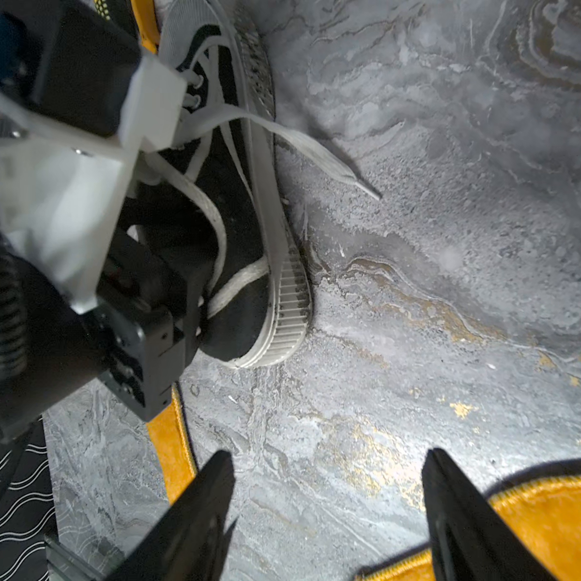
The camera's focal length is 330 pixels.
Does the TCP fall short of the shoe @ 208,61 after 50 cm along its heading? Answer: no
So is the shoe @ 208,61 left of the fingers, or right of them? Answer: left
